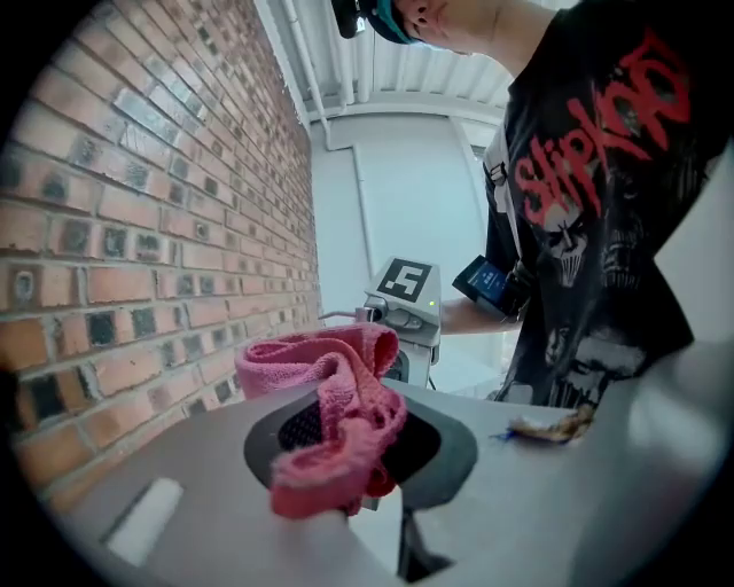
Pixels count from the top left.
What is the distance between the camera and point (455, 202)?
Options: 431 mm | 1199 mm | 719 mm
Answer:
1199 mm
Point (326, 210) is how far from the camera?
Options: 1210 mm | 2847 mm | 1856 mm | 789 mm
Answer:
1210 mm
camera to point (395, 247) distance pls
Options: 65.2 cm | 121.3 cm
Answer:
121.3 cm
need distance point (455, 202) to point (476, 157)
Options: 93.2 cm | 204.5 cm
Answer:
93.2 cm
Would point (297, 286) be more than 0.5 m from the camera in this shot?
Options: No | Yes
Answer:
Yes
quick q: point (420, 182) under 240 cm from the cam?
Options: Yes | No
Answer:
Yes
